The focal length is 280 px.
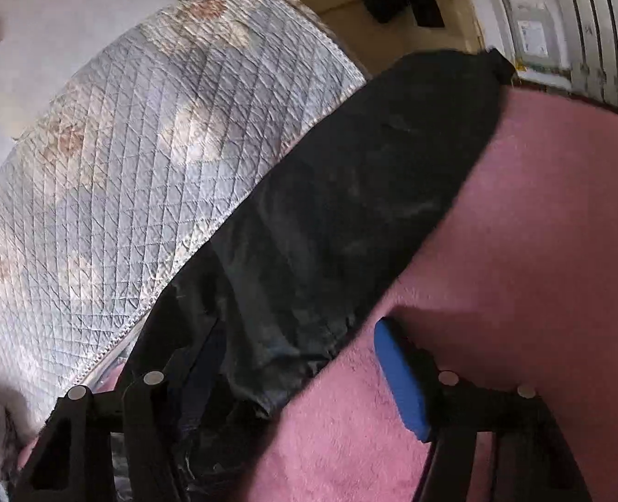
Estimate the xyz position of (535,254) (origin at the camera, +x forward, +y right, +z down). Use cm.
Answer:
(8.9, 9.3, 0.2)

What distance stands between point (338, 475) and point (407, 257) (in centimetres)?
11.0

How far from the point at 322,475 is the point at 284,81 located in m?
0.425

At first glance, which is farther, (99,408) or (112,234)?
(112,234)

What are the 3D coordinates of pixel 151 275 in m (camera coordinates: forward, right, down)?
(0.364, -0.227, 0.036)

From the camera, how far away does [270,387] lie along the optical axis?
0.445ft

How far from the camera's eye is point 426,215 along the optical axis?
0.425 feet

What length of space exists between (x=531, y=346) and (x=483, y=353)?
0.79 inches

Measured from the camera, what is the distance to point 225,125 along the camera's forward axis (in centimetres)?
34.0

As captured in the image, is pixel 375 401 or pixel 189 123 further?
pixel 189 123

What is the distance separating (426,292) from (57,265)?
513 millimetres

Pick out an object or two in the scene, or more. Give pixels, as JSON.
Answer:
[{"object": "white radiator", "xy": [600, 38]}]

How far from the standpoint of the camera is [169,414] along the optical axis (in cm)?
6.3

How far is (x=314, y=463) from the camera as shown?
0.110 meters

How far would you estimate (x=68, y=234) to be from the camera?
0.326m

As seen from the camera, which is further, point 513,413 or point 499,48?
point 499,48

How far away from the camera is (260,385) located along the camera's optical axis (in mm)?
137

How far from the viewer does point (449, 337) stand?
10.2 cm
